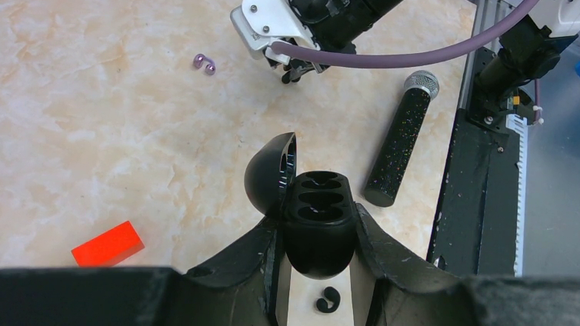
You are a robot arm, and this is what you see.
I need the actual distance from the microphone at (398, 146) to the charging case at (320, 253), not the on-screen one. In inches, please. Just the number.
13.7
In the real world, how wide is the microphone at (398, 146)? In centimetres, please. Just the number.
3.8
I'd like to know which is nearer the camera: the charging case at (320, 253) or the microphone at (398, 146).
charging case
